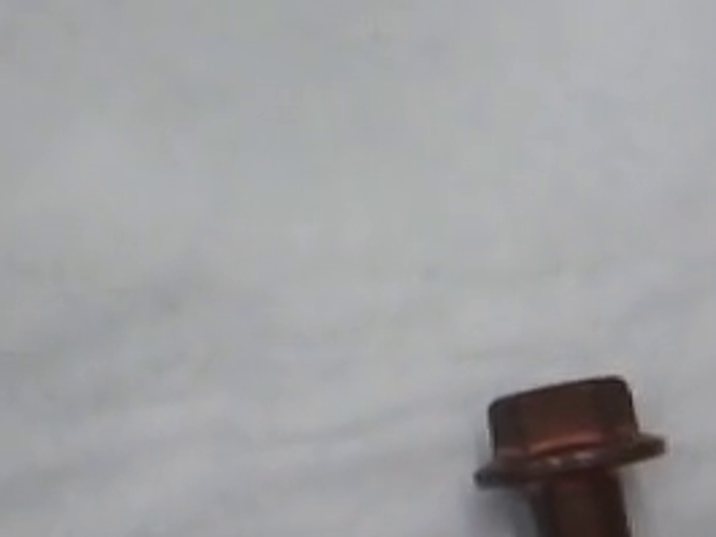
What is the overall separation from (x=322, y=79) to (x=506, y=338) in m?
0.04

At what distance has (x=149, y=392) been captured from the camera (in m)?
0.15

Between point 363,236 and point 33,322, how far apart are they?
3.7 cm

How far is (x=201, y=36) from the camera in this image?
15.6 centimetres

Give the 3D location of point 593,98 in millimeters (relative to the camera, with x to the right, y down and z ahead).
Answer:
(28, -20, 156)

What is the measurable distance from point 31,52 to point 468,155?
51 mm

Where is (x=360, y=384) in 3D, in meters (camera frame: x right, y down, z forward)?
(0.000, 0.013, 0.148)

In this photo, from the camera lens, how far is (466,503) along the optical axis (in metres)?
0.15

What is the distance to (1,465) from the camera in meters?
0.15

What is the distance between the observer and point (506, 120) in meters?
0.15

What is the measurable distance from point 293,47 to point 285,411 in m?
0.04

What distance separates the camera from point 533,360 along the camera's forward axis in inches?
5.89

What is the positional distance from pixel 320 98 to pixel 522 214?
1.07 inches

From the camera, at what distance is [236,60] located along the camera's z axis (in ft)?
0.51

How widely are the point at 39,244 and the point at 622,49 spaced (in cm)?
7.1

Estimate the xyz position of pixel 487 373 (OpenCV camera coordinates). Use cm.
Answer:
(1.5, 1.2, 14.9)

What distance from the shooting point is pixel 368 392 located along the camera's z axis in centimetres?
14.8

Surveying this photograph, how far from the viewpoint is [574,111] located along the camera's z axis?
15.6 cm
